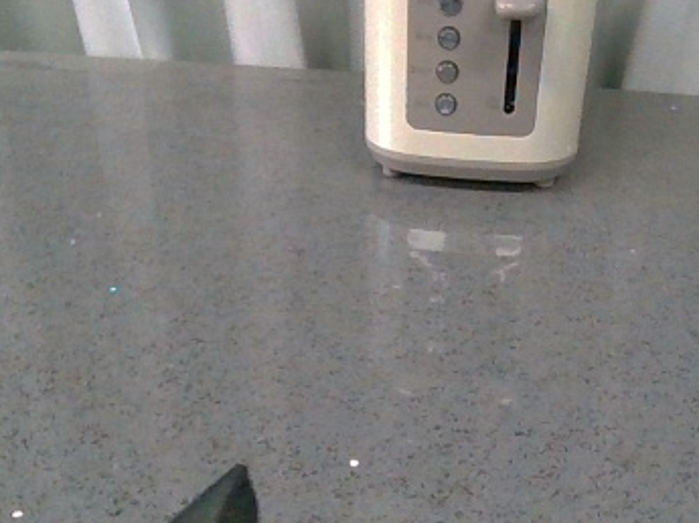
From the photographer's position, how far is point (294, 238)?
1.647 ft

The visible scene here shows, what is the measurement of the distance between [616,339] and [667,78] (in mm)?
466

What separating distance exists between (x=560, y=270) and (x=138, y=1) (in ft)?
1.83

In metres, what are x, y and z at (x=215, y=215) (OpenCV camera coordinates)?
(-0.084, -0.028, 0.534)

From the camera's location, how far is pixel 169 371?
38.1 centimetres

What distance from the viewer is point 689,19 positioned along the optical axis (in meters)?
0.74

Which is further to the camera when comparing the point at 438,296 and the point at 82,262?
the point at 82,262

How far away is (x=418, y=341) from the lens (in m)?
0.40

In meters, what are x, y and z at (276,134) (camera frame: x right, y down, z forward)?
(-0.057, -0.100, 0.669)

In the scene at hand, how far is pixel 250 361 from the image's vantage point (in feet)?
1.26

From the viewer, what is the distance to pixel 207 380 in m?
0.38

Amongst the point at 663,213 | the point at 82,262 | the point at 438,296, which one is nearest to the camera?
the point at 438,296

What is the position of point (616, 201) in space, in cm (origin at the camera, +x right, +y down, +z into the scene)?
(18.5, -4.2, 54.7)

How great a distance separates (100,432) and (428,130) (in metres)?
0.29

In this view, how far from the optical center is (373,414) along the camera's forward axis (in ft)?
1.14

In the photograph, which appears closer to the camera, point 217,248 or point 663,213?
point 217,248

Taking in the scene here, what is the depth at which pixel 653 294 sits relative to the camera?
1.419 feet

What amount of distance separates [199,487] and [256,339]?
0.341ft

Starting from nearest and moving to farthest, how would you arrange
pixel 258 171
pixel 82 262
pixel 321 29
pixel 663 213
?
pixel 82 262 → pixel 663 213 → pixel 258 171 → pixel 321 29

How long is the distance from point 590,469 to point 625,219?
25.1 centimetres

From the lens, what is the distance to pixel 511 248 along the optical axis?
1.596 feet

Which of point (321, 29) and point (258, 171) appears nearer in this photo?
point (258, 171)

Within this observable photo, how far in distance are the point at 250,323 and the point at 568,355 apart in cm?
16.0
